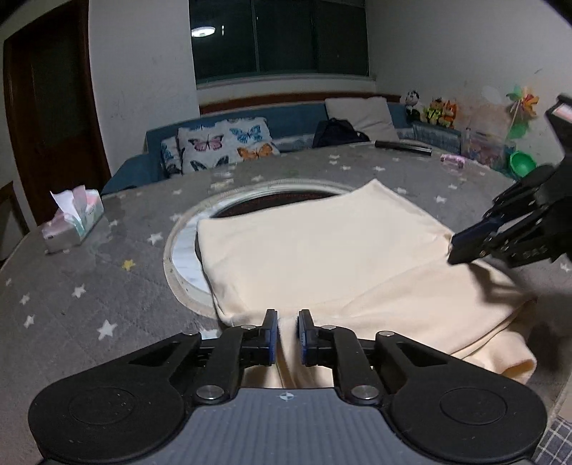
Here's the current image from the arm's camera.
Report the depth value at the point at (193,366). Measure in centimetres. 7.9 cm
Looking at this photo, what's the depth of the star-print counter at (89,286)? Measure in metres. 0.256 m
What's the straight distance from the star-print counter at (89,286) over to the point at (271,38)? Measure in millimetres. 2883 mm
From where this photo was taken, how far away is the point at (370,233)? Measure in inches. 11.9 in
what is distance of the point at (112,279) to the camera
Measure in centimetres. 26.4 cm
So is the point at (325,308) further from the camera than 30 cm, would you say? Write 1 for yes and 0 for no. 0
